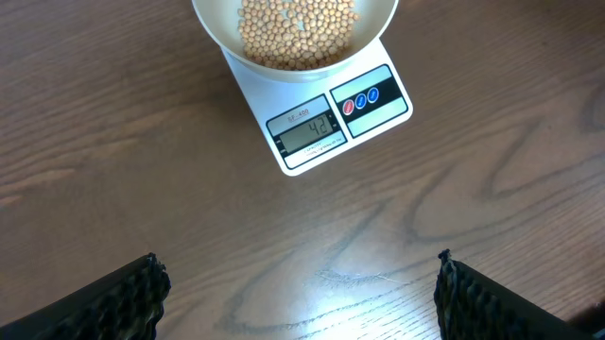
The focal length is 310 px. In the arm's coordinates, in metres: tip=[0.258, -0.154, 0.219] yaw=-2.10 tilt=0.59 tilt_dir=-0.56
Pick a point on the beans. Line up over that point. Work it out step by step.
Beans: at (298, 26)
Spot straight below the gripper: (298, 230)
Error right in the picture ~ -0.003 m
Error up in the picture ~ 0.194 m
Picture right, in the arm's axes = (cos(yaw), sin(yaw)) = (cos(-2.10), sin(-2.10)) = (-0.505, -0.863)
Picture up, in the arm's axes = (-sin(yaw), cos(yaw)) = (0.863, -0.505)
Move = error right * picture right + error up * picture up = -0.003 * (-0.505, -0.863) + 0.194 * (0.863, -0.505) = (0.169, -0.095) m
Goal = tip + move = (0.258, -0.154) + (0.169, -0.095) = (0.427, -0.249) m
Distance to move = sqrt(0.169**2 + (-0.095)**2) = 0.194 m
Already lined up (within 0.02 m)? 0.194 >= 0.02, so no
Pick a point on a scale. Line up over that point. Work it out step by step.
Scale: at (384, 107)
Spot straight below the gripper: (298, 230)
Error right in the picture ~ 0.087 m
Error up in the picture ~ 0.127 m
Picture right, in the arm's axes = (cos(yaw), sin(yaw)) = (cos(-2.10), sin(-2.10)) = (-0.505, -0.863)
Picture up, in the arm's axes = (-sin(yaw), cos(yaw)) = (0.863, -0.505)
Move = error right * picture right + error up * picture up = 0.087 * (-0.505, -0.863) + 0.127 * (0.863, -0.505) = (0.066, -0.139) m
Goal = tip + move = (0.258, -0.154) + (0.066, -0.139) = (0.324, -0.293) m
Distance to move = sqrt(0.066**2 + (-0.139)**2) = 0.154 m
Already lined up (within 0.02 m)? 0.154 >= 0.02, so no
